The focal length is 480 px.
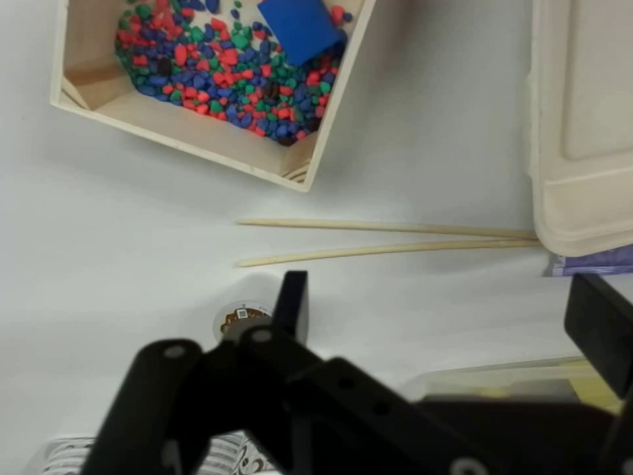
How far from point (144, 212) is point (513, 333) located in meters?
0.285

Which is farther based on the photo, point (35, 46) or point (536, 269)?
point (536, 269)

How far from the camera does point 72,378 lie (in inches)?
16.13

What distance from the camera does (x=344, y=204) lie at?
32.3cm

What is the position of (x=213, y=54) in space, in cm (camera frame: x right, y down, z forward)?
(-5.9, -10.5, 28.2)

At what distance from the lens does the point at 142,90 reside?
11.47 inches

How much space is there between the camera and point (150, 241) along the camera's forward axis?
0.345 meters

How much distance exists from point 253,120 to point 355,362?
0.206m

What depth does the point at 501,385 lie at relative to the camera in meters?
0.363

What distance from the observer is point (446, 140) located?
0.298 m

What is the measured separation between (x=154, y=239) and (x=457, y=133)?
216 millimetres

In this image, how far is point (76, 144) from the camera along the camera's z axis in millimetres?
315

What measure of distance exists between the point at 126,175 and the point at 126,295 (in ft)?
0.313

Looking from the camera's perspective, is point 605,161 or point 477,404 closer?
point 477,404

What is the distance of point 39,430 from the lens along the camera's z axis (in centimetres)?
44.2

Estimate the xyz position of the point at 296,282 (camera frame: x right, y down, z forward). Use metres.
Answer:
(-0.006, 0.013, 0.145)

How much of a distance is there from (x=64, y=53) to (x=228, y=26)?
8.6 cm

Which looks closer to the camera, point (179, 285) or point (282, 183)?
point (282, 183)

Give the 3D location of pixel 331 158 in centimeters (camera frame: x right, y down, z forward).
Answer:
(1.0, -5.1, 30.9)

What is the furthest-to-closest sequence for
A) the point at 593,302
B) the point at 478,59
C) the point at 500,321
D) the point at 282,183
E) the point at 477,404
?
1. the point at 500,321
2. the point at 478,59
3. the point at 282,183
4. the point at 593,302
5. the point at 477,404

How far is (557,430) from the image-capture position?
0.085 meters

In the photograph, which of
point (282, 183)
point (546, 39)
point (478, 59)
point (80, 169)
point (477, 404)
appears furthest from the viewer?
point (80, 169)

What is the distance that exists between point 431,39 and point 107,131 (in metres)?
0.204
